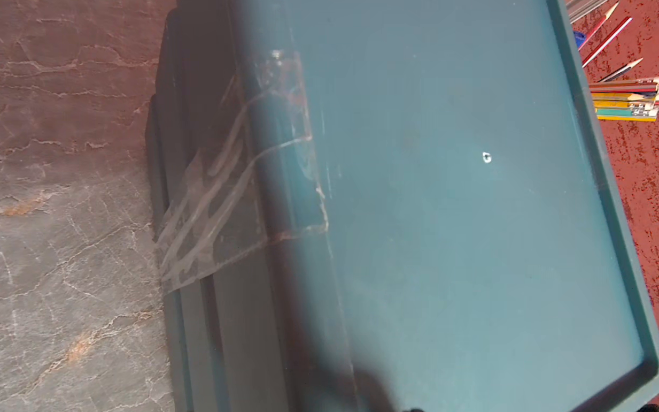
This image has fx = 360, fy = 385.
### In this picture, how far from the camera is the spot at pixel (36, 25)? I need it in inches. Number only.
10.5

### distance camera the spot at pixel (71, 272)
I need it in inches. Number only.
9.4

### Who's farther from the camera here, the spot at pixel (510, 249) or the spot at pixel (33, 89)?
spot at pixel (33, 89)

### If I'm looking through this camera, how far away is the spot at pixel (225, 17)? I need it in inches. Number only.
4.1

### Which would the camera see as farther away: the spot at pixel (288, 382) or the spot at pixel (582, 212)?
spot at pixel (582, 212)

### Any idea how far the spot at pixel (36, 25) is from the spot at pixel (582, 212)? I need it in inches. Number only.
14.9

### Measure the spot at pixel (33, 89) to the spot at pixel (71, 272), straight line. I need it in inches. Number only.
5.2

### Taking depth into account, what's the distance between the spot at pixel (225, 17) and the spot at pixel (288, 382)? I need it in inches. Number only.
3.7

